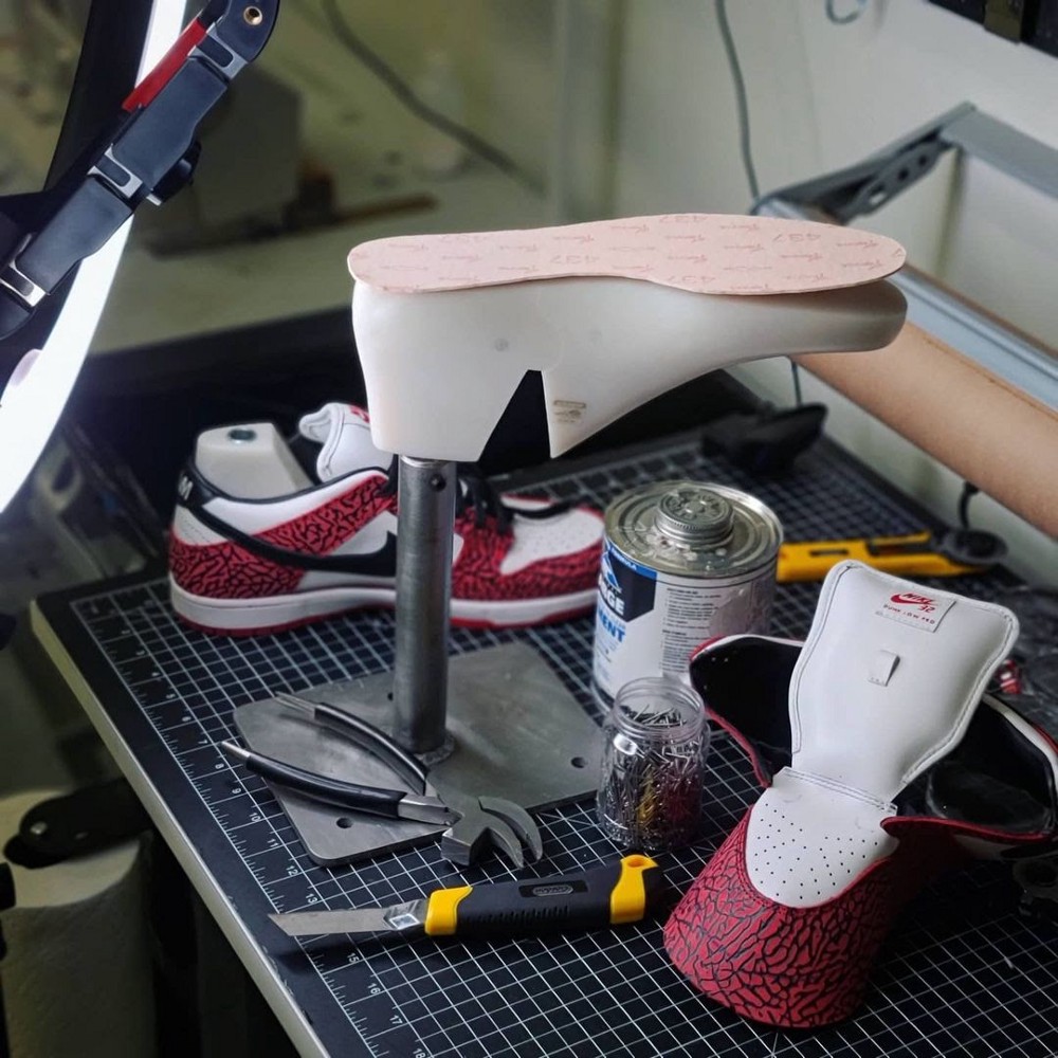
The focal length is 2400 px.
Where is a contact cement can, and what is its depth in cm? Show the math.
Location: (679, 577)
Edges: (595, 689), (747, 494)
Size in pixels = sqrt((747 - 595)**2 + (689 - 494)**2) = 247 px
Actual size ~ 13.7 cm
Distance from the camera = focal length * actual size / size in pixels = 2400 * 13.7 / 247 = 133.1 cm
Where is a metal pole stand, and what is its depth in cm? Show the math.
Location: (436, 704)
Edges: (404, 846), (452, 466)
Size in pixels = sqrt((452 - 404)**2 + (846 - 466)**2) = 383 px
Actual size ~ 21.2 cm
Distance from the camera = focal length * actual size / size in pixels = 2400 * 21.2 / 383 = 132.8 cm
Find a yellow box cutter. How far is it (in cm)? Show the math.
Location: (504, 906)
Edges: (281, 928), (662, 887)
Size in pixels = sqrt((662 - 281)**2 + (928 - 887)**2) = 383 px
Actual size ~ 19.5 cm
Distance from the camera = focal length * actual size / size in pixels = 2400 * 19.5 / 383 = 122.2 cm
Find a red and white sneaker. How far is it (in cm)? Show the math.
Location: (347, 533)
Edges: (176, 514), (598, 562)
Size in pixels = sqrt((598 - 176)**2 + (562 - 514)**2) = 425 px
Actual size ~ 25.1 cm
Distance from the camera = focal length * actual size / size in pixels = 2400 * 25.1 / 425 = 141.7 cm
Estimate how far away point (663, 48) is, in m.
1.845
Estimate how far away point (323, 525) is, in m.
1.402
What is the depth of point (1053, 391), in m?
1.367
